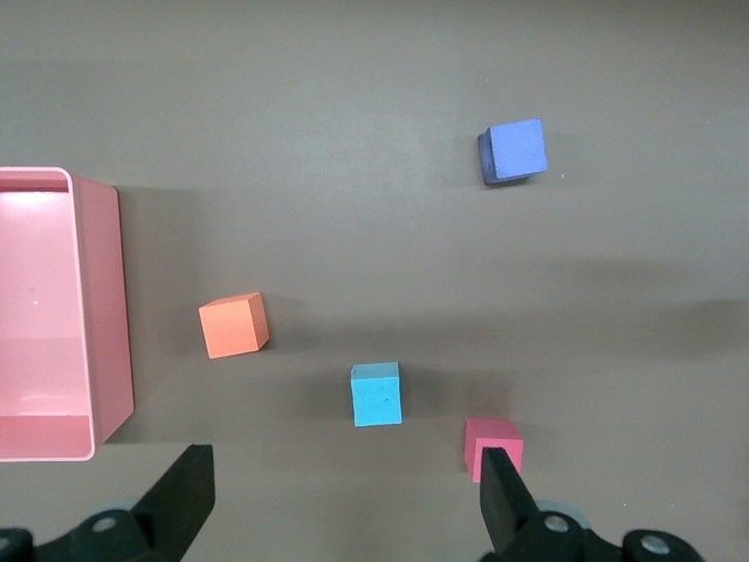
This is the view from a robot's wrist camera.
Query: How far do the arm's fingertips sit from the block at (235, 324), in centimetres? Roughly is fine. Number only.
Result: 40
